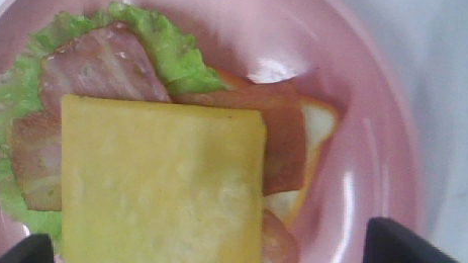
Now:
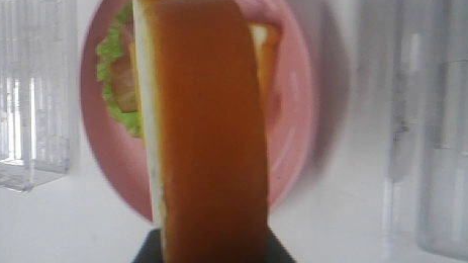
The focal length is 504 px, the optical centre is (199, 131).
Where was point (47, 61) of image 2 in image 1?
out of view
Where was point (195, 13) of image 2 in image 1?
moved
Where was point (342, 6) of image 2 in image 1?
[455, 95]
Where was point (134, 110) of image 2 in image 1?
[56, 209]
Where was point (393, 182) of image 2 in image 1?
out of view
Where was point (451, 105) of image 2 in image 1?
out of view
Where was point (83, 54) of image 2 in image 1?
out of view
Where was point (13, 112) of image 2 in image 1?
out of view
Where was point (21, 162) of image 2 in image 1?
out of view
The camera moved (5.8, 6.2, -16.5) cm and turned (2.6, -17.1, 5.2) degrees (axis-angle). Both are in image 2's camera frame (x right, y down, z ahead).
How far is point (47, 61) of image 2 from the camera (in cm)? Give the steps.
In image 1: out of view, so can't triangulate
Depth ≈ 48.2 cm
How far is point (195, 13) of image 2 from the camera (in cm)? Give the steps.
In image 1: it moved, so can't triangulate
Depth ≈ 9.5 cm
